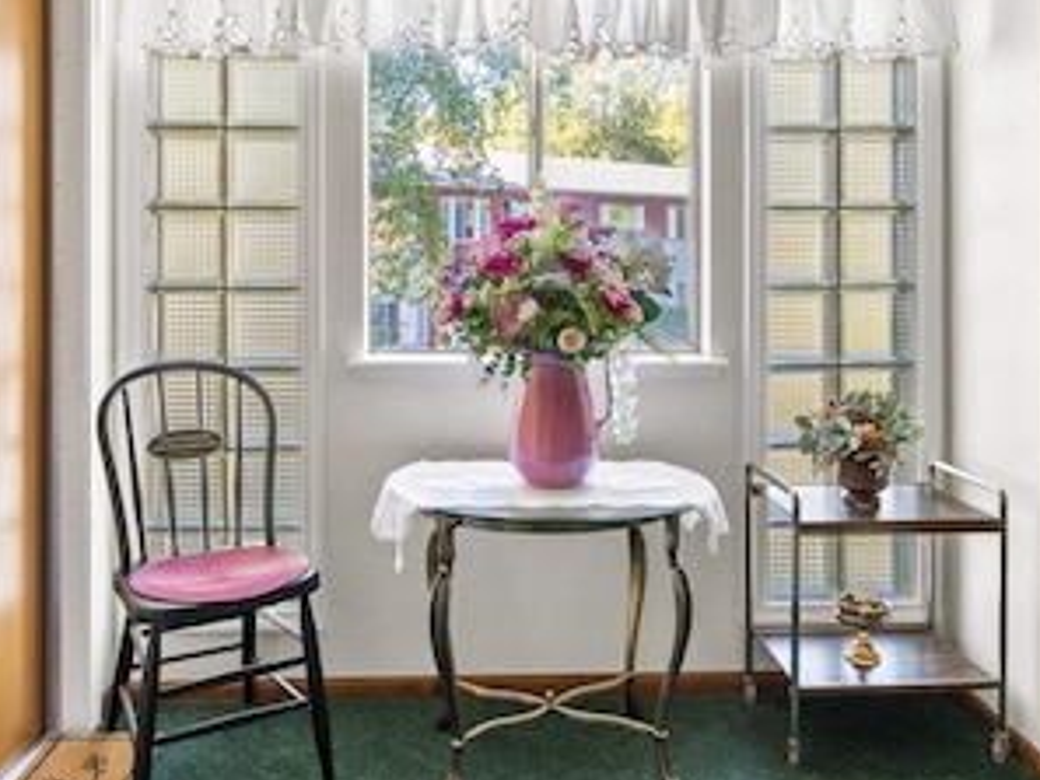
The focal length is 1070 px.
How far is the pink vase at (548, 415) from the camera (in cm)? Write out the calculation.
Opposite edges: (562, 357), (548, 491)
Physical span ≈ 31.8 cm
Apparent span = √((562 − 548)² + (491 − 357)²) = 135 px
Distance from the camera = focal length × physical span / apparent span = 1070 × 31.8 / 135 = 252.0 cm
